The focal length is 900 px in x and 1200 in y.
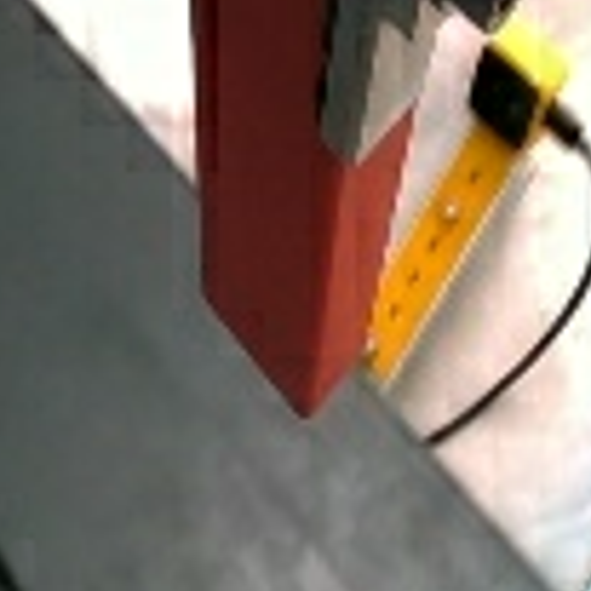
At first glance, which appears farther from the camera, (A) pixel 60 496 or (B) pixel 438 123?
(B) pixel 438 123

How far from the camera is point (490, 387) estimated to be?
590 mm

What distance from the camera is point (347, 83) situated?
0.125 metres

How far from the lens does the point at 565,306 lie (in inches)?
21.57

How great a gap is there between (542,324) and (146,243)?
0.825 ft

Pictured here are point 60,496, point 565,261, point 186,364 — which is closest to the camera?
point 60,496

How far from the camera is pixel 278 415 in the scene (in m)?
0.492

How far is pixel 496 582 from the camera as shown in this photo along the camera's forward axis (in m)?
0.467

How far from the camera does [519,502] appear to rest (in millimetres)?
572

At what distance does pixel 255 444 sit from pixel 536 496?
19.1cm

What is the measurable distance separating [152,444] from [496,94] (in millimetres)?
248

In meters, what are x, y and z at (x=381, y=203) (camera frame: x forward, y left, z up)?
(0.182, -0.017, 0.014)

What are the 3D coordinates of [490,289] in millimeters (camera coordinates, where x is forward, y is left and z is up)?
(600, -125, 4)

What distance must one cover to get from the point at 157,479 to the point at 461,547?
0.155m

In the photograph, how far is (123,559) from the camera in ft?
1.436

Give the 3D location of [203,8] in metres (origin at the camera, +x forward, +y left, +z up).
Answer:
(0.160, 0.017, 0.039)

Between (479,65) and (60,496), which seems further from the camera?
(479,65)

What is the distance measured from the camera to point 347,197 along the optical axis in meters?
0.167

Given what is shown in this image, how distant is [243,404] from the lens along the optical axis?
0.491 metres

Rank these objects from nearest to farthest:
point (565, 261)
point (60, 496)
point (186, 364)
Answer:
point (60, 496) → point (186, 364) → point (565, 261)

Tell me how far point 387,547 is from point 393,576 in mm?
12

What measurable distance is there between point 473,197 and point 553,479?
0.443ft
